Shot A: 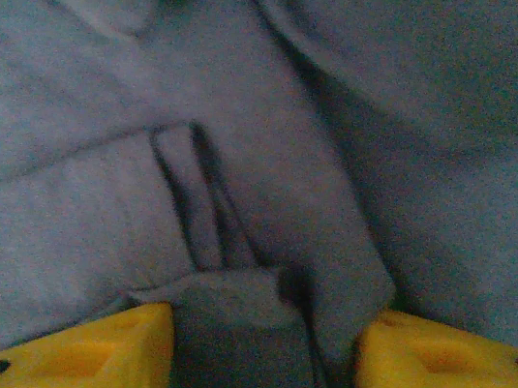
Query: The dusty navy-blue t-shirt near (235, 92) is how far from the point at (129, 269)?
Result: About 1.8 inches apart.
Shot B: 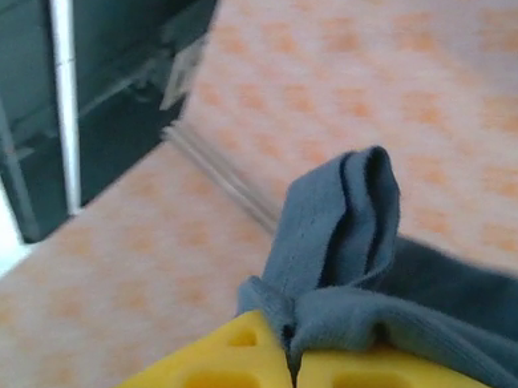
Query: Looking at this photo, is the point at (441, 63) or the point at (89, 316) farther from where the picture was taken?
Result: The point at (89, 316) is deeper.
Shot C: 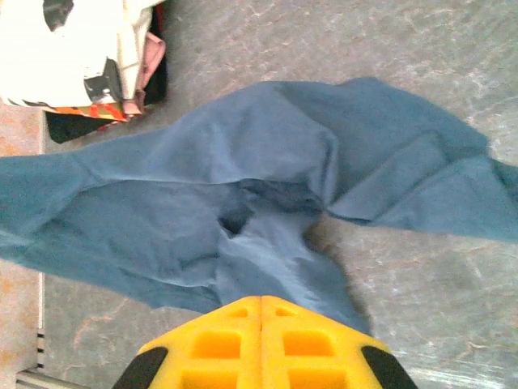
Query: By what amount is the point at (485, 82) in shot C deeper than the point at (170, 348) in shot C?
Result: The point at (485, 82) in shot C is farther by 9.6 inches.
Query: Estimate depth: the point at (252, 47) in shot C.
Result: It's roughly 17.0 inches from the lens.
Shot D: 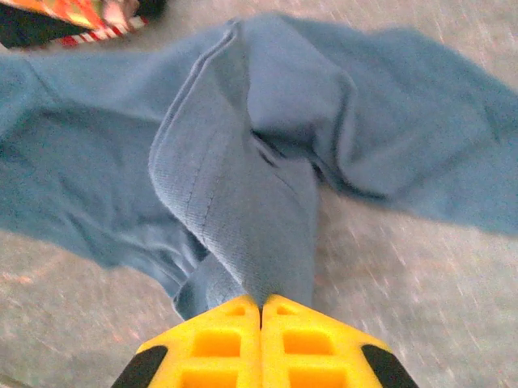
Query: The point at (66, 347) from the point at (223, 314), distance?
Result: I get 16.1 inches.
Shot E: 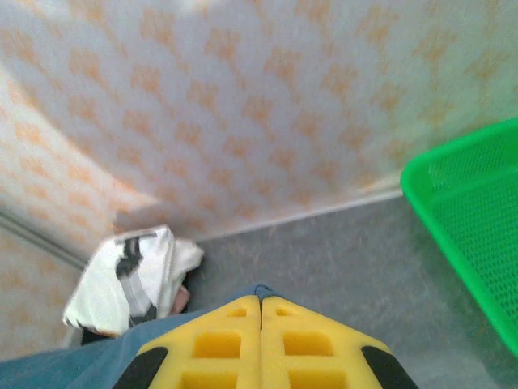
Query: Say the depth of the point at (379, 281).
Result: It's roughly 22.2 inches from the lens.
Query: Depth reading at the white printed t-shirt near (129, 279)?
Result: I'd estimate 26.2 inches.
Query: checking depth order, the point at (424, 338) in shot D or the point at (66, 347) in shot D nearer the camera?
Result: The point at (424, 338) in shot D, I think.
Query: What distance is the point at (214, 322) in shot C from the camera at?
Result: I'd estimate 2.9 inches.
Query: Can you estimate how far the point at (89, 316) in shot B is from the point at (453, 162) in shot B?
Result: It comes to 23.2 inches.
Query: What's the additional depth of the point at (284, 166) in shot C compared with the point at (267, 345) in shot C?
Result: 10.9 inches, approximately.
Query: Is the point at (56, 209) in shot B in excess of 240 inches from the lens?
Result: No.
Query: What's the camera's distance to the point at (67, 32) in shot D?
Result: Close to 16.2 inches.
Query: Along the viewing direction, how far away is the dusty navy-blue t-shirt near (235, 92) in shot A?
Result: It's 3.2 inches away.
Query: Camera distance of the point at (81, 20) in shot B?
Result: It's about 121.1 inches away.
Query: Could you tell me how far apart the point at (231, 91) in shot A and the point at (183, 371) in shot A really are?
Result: Just about 2.6 inches.
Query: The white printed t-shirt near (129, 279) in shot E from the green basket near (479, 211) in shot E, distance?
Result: Around 27.2 inches.
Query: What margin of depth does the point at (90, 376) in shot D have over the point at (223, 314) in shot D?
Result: Roughly 11.1 inches.
